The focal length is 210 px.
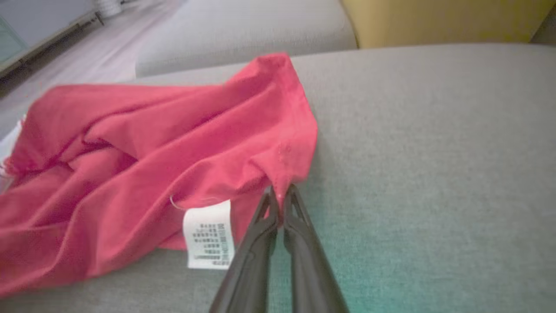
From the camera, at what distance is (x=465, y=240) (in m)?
0.13

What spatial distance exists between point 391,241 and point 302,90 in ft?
0.46

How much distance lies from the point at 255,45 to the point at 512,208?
50.2cm

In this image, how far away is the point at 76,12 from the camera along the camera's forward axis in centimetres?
202.9

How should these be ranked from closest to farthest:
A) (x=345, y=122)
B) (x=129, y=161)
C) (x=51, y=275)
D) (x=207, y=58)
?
(x=51, y=275), (x=129, y=161), (x=345, y=122), (x=207, y=58)

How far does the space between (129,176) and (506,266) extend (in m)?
0.24

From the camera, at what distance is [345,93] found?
0.746 ft

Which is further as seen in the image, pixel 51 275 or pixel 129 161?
pixel 129 161

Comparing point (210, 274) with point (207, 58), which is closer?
point (210, 274)

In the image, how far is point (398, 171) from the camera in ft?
0.53

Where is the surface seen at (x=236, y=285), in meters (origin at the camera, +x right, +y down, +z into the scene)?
(-0.012, 0.031, 0.060)

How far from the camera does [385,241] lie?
13.4 centimetres

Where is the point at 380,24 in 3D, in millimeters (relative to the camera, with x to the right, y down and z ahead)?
(199, -292, 407)

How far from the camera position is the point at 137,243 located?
0.429 ft

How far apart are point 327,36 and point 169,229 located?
504 millimetres

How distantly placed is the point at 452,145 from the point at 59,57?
294.5 cm

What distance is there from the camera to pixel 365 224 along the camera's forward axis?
141 mm

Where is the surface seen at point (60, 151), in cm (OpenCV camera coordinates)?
(-18.5, -1.9, 17.5)

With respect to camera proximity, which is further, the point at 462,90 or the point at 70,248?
the point at 462,90

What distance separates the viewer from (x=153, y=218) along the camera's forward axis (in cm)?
13.1

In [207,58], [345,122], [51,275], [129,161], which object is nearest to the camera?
[51,275]

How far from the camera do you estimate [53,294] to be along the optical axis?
145mm

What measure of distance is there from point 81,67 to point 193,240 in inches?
88.43
